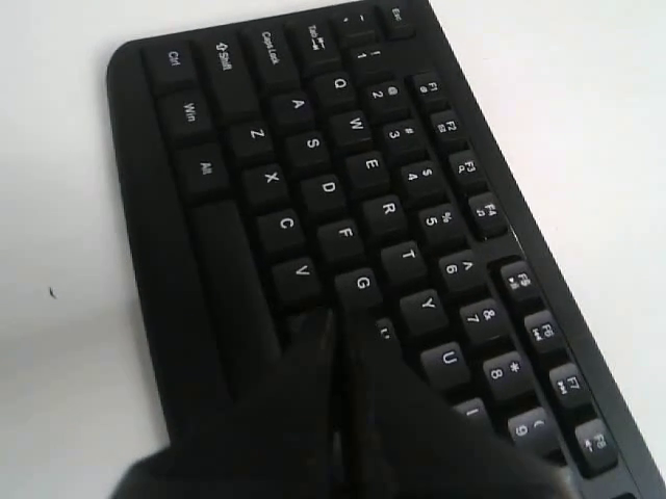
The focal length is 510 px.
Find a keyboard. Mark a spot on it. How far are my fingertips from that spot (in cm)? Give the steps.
Where the fingertips would meet: at (339, 372), depth ≈ 12.0 cm
Keyboard: at (310, 161), depth ≈ 18.9 cm
Forward = object depth - fingertip depth = 18.9 - 12.0 = 6.9 cm
Right of the fingertips ≈ -1.0 cm
Down from the fingertips ≈ -5.8 cm
Total distance = √(forward² + right² + down²) = √(6.9² + (-1.0)² + (-5.8)²) = 9.1 cm
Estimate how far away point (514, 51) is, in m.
0.247
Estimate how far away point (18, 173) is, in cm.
19.2
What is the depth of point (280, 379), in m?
0.082
